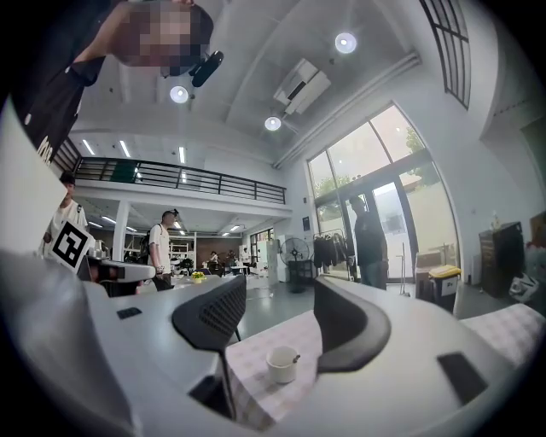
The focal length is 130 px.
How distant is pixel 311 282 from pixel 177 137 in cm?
695.8

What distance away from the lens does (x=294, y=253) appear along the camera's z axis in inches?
132.05

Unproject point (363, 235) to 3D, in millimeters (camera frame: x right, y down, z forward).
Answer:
(1086, 254, 1437)

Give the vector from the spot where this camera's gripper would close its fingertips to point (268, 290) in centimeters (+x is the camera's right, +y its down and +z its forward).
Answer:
(-27.8, 218.6, 336.4)

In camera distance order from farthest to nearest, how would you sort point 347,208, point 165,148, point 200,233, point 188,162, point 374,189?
1. point 200,233
2. point 188,162
3. point 165,148
4. point 347,208
5. point 374,189

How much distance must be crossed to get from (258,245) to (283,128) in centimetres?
585.5

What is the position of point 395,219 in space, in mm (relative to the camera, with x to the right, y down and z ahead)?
(2684, 108, 2323)

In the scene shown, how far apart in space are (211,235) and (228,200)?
14.862 feet

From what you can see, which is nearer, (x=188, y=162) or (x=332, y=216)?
(x=332, y=216)

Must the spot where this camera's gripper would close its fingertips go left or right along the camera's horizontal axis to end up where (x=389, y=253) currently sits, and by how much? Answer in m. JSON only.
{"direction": "right", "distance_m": 2.601}

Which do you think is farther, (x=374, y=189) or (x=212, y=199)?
(x=212, y=199)

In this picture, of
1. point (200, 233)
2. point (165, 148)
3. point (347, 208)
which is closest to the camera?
point (347, 208)

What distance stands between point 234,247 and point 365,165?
738.2 cm

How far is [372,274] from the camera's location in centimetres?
128.8

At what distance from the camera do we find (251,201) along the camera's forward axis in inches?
162.86

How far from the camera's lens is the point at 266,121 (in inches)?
139.24

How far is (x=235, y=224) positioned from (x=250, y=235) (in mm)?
1864

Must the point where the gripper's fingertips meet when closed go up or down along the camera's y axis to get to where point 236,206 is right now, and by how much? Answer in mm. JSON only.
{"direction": "up", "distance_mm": 307}

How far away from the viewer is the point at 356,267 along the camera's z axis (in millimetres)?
2997

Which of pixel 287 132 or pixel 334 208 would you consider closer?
pixel 334 208

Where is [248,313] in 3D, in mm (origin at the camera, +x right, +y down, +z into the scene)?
(-552, 1861, 2039)

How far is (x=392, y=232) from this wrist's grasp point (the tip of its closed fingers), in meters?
3.487

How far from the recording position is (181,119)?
359.1cm

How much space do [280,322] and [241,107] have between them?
6.145 m

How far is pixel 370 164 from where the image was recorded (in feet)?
9.374

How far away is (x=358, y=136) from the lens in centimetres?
312.5

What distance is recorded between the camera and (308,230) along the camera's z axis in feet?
13.781
